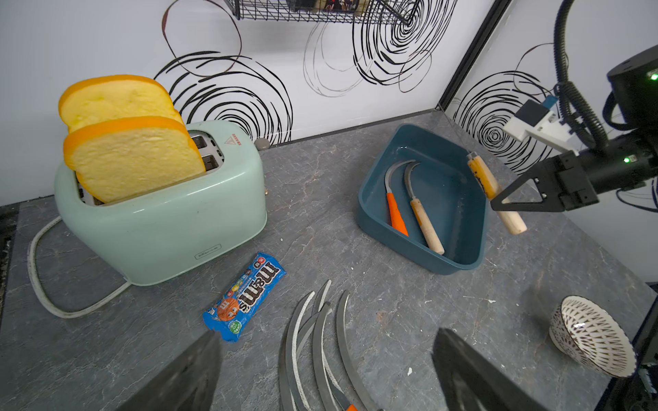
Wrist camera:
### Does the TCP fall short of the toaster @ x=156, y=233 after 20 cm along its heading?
No.

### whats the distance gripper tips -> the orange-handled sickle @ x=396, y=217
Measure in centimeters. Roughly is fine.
42 cm.

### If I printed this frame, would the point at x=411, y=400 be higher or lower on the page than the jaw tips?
Lower.

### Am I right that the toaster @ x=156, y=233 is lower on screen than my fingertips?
No.

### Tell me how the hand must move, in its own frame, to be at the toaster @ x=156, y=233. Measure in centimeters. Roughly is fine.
Left by 20 cm, down by 6 cm, forward by 17 cm.

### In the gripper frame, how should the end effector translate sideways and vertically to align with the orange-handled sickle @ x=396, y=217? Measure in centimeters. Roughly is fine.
Right by 15 cm, down by 15 cm.

